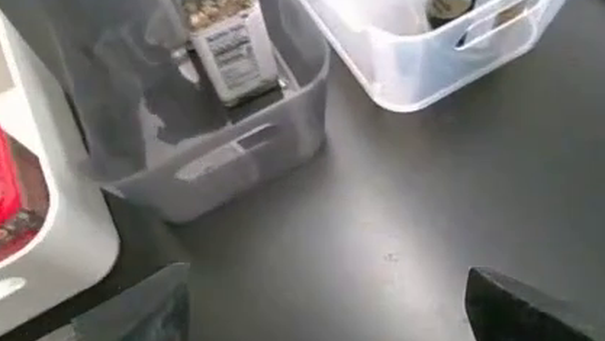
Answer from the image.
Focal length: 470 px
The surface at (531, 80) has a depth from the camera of 31 cm.
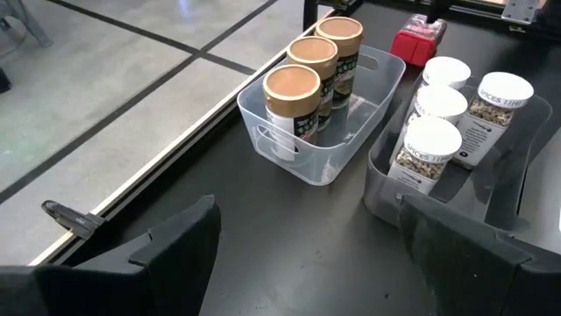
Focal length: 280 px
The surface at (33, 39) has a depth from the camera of 225 cm.
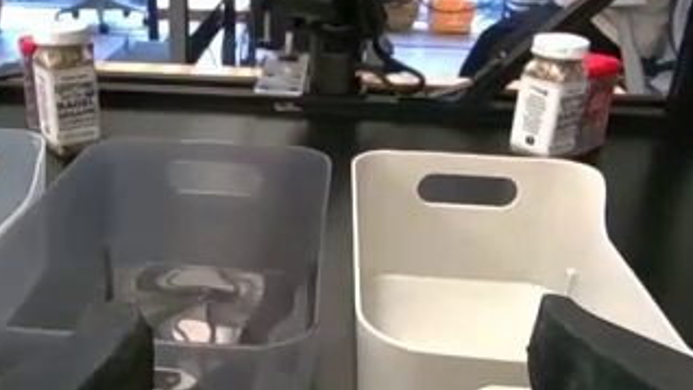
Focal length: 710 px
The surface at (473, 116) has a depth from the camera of 79 cm.
